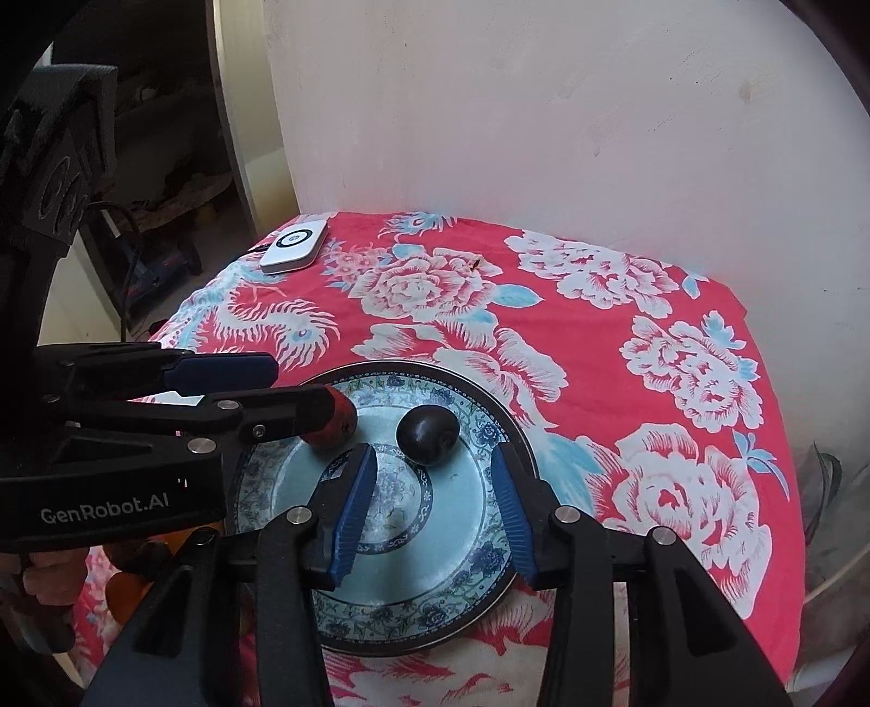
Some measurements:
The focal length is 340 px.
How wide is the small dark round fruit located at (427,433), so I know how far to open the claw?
2.6 cm
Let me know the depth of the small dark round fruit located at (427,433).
14.4 cm
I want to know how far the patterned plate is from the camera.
12.5 cm
